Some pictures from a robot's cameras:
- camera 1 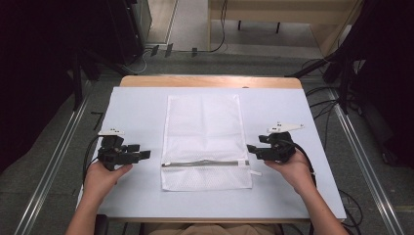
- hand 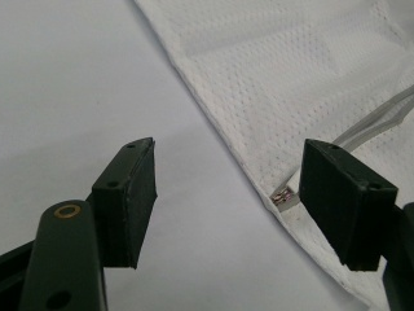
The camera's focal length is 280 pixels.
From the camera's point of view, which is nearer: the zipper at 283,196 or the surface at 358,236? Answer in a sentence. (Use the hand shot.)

Of the two, the zipper at 283,196 and the surface at 358,236, the one nearest the camera is the surface at 358,236.

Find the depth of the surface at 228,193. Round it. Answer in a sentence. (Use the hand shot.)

The distance from the camera to the surface at 228,193 is 0.17 m.

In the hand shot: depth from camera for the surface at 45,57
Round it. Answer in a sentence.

The estimated depth of the surface at 45,57 from the camera is 0.16 m.

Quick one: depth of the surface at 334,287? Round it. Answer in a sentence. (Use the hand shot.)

The camera sees the surface at 334,287 at a depth of 0.17 m.

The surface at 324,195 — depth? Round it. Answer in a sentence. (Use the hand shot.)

The photo places the surface at 324,195 at a depth of 0.09 m.

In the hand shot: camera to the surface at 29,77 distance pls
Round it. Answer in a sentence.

The photo places the surface at 29,77 at a depth of 0.15 m.

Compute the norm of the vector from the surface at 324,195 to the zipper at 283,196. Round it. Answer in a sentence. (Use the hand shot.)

From the surface at 324,195 to the zipper at 283,196 it is 0.08 m.

